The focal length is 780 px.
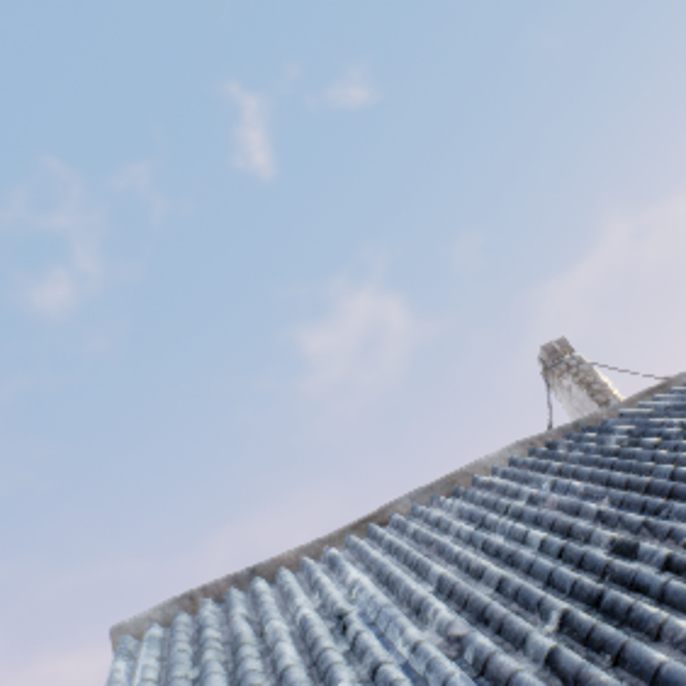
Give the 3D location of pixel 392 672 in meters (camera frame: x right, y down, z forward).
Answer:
(0.24, 1.42, 3.38)

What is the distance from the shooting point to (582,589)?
3.39 meters

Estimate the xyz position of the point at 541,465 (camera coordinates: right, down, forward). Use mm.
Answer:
(1559, 956, 5836)

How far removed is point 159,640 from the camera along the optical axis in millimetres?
5543

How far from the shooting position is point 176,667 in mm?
4689

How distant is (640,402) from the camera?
6658 mm

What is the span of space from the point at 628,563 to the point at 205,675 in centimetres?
232

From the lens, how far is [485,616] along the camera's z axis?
11.8ft

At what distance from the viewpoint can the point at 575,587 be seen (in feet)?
11.3

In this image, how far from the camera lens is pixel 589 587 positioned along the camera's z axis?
334cm

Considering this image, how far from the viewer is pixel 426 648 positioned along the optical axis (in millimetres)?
3468

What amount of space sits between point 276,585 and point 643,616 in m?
3.46

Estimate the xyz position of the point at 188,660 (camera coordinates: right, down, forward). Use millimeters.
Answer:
(-850, 1876, 4879)

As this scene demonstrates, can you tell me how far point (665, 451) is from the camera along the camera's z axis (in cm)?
482

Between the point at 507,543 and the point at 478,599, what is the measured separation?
0.72 m
